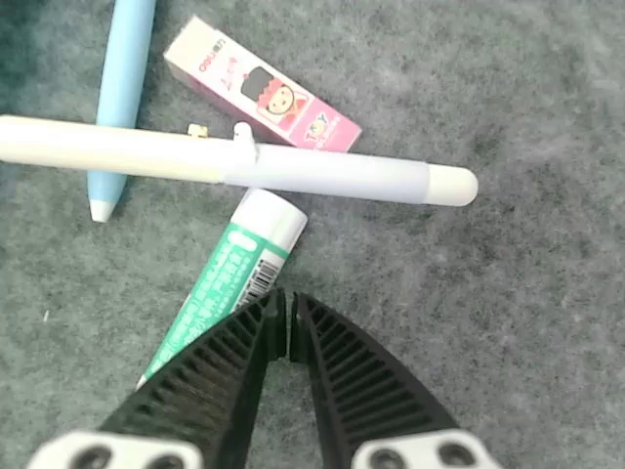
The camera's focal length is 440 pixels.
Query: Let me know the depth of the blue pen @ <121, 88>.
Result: 12.5 cm
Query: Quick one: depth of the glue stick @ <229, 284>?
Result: 11.6 cm
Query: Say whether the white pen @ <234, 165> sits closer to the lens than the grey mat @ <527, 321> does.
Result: yes
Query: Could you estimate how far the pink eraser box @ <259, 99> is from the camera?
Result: 12.7 cm
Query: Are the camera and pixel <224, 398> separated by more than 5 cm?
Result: yes
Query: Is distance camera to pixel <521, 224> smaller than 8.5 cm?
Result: no
